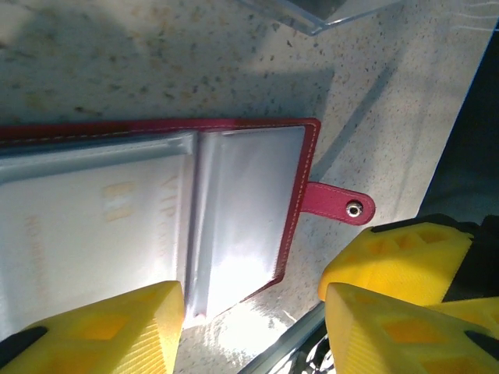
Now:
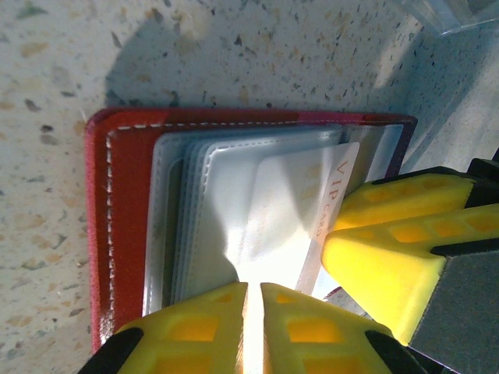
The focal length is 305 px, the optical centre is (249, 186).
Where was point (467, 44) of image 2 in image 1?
[364, 32]
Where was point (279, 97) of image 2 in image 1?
[93, 100]
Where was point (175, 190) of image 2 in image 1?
out of view
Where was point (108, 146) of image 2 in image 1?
out of view
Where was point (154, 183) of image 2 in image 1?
out of view
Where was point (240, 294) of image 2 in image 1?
moved
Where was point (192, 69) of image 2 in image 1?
out of view
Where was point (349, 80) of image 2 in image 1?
[197, 76]
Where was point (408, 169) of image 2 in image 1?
[326, 159]
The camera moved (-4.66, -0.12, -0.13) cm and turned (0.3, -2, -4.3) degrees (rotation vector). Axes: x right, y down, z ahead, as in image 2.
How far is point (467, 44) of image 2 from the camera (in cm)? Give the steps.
In image 1: (364, 32)
Lens distortion: small
Corrected for the turn = (364, 32) rotated by (-0.3, 2, 4.3) degrees = (387, 41)
Shift in x = 387 - 467 = -80 px
Pixels from centre = 387 - 249 = 138 px
Depth = (focal length * move right - pixels from centre * move ahead) / shift = (305 * (-4.66) - 138 * (-0.13)) / (-80) = (-1421.3 - (-17.94)) / (-80) = -1403.36 / (-80) = 17.5 cm
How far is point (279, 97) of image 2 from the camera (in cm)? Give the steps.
In image 1: (93, 100)
Lens distortion: small
Corrected for the turn = (93, 100) rotated by (-0.3, 2, 4.3) degrees = (113, 92)
Shift in x = 113 - 279 = -166 px
Pixels from centre = 113 - 249 = -136 px
Depth = (focal length * move right - pixels from centre * move ahead) / shift = (305 * (-4.66) - (-136) * (-0.13)) / (-166) = (-1421.3 - 17.68) / (-166) = -1438.98 / (-166) = 8.7 cm
